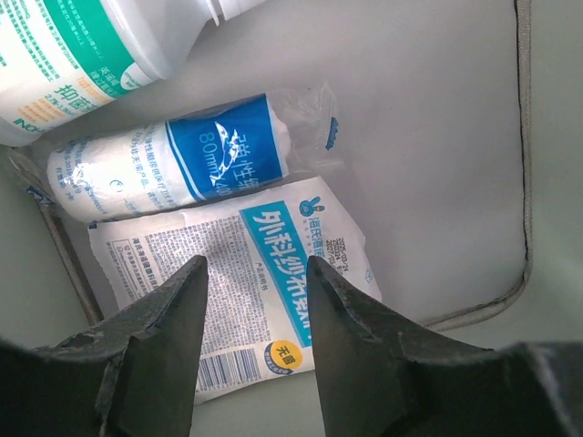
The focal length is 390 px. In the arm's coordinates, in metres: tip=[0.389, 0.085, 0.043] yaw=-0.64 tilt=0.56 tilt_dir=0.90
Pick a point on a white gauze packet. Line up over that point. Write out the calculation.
White gauze packet: pixel (256, 232)
Going straight down, the gripper lands at: (256, 255)
Error right in the image ≈ 0.000 m
Error up in the image ≈ 0.010 m
Image right, in the arm's axes = (cos(yaw), sin(yaw)) = (cos(-0.64), sin(-0.64)) = (0.802, -0.597)
Image up, in the arm's axes = (-sin(yaw), cos(yaw)) = (0.597, 0.802)
Move = error right × image right + error up × image up = 0.000 × (0.802, -0.597) + 0.010 × (0.597, 0.802) = (0.006, 0.008) m
Goal = tip + move = (0.389, 0.085) + (0.006, 0.008) = (0.395, 0.093) m
Distance to move = √(0.006² + 0.008²) = 0.010 m
Already lined up (within 0.02 m)? 0.010 < 0.02, so yes
